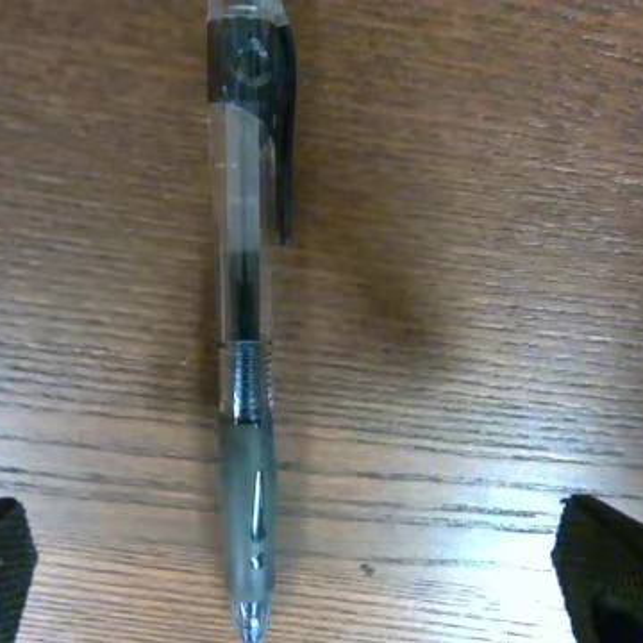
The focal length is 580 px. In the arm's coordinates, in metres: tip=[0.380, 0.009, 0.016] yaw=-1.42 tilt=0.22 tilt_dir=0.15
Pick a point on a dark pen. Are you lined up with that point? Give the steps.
Dark pen: pixel (250, 33)
Spot straight below the gripper: (296, 447)
Gap right in the picture ≈ -0.009 m
Gap up in the picture ≈ 0.079 m
Picture right, in the arm's axes = (cos(yaw), sin(yaw)) = (cos(-1.42), sin(-1.42)) = (0.150, -0.989)
Picture up, in the arm's axes = (-sin(yaw), cos(yaw)) = (0.989, 0.150)
Move = gap right × picture right + gap up × picture up = -0.009 × (0.150, -0.989) + 0.079 × (0.989, 0.150) = (0.077, 0.021) m
Target = tip + move = (0.380, 0.009) + (0.077, 0.021) = (0.457, 0.030) m
Distance to move = √(0.077² + 0.021²) = 0.080 m
Lined up (within 0.02 m)? 0.080 ≥ 0.02, so no
